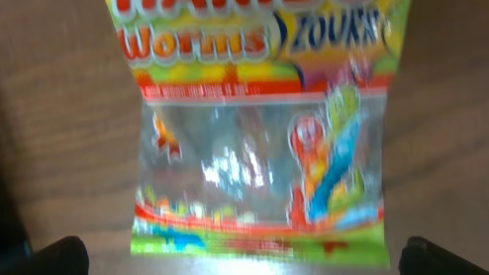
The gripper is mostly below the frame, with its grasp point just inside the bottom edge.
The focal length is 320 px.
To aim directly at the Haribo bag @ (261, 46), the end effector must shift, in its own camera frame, up.
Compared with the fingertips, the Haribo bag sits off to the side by 7 mm to the right.
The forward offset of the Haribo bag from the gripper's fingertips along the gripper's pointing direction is 60 mm.
